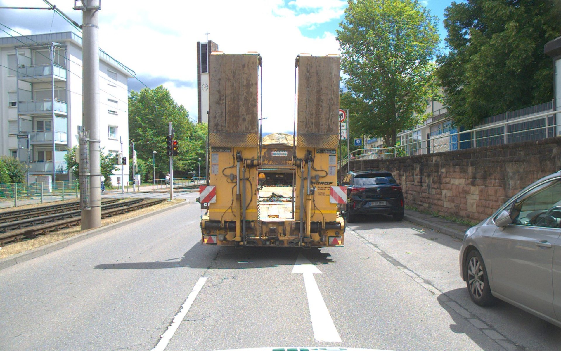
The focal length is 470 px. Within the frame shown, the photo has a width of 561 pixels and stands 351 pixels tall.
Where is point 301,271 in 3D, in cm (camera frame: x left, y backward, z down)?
(-26, -749, 150)

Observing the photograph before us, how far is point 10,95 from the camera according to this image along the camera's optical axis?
1811 inches

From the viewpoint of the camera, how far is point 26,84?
45665 mm

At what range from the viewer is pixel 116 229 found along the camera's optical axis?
12440mm

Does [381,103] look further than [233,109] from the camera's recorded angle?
Yes

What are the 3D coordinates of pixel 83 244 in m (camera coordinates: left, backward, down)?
(4.22, -9.85, 1.43)

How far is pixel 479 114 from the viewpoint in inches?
678

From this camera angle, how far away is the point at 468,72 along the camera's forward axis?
15.5 metres

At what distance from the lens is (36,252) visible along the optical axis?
27.7 feet

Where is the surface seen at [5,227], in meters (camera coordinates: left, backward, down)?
(8.32, -14.01, 1.56)

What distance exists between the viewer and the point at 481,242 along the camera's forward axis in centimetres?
543

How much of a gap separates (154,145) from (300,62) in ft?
191

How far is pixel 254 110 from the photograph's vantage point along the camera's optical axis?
8050mm

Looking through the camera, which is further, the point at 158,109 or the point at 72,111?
the point at 158,109

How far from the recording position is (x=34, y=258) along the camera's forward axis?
325 inches

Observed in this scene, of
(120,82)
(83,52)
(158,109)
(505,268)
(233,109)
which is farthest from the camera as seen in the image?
(158,109)

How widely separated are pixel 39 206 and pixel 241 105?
20.3 metres

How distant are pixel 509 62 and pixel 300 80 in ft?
31.6

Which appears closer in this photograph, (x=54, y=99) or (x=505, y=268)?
(x=505, y=268)

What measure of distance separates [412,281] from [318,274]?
5.01ft

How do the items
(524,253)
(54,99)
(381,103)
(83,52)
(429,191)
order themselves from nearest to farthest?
(524,253) < (83,52) < (429,191) < (381,103) < (54,99)

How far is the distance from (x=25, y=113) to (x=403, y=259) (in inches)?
1722

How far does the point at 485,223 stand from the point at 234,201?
4.18 m
